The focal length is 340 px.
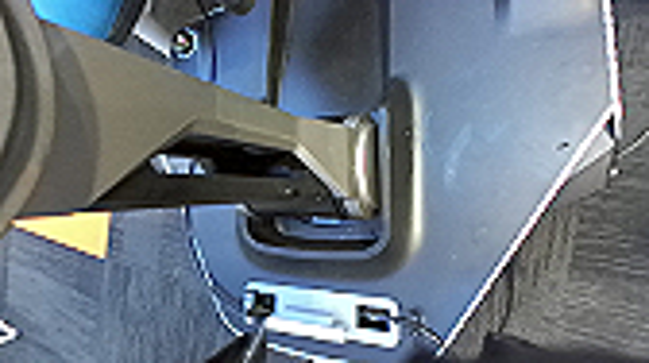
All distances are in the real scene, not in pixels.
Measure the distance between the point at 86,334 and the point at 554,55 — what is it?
159.0cm

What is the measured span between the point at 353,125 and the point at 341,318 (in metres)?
0.241

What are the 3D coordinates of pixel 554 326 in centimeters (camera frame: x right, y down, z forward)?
(43.2, 25.6, 60.5)

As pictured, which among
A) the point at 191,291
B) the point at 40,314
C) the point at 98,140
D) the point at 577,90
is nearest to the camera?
the point at 98,140

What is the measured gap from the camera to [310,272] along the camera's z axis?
17.78 inches

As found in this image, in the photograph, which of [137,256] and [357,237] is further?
[137,256]

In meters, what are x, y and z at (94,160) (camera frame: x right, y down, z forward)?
(-0.091, -0.010, 0.139)

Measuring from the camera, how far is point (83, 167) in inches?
5.30

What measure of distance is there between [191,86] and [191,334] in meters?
1.003

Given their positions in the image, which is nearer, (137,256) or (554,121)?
(554,121)

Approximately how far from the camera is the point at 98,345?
1224 mm

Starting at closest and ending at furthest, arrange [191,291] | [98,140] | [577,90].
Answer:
[98,140] < [577,90] < [191,291]

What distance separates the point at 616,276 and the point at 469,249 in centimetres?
38.0

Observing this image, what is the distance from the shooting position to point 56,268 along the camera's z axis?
133.1cm

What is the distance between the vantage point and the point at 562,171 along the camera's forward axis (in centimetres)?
34.4

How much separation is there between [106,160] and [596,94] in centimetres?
43.1

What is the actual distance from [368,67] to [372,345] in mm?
373

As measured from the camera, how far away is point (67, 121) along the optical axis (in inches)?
5.06

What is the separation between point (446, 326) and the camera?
378mm

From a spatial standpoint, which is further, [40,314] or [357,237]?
[40,314]

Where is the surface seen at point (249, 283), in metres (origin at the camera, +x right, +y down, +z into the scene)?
(-0.097, 0.145, 0.492)

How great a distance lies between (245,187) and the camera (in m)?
0.247

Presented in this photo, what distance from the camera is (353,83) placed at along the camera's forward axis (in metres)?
0.492
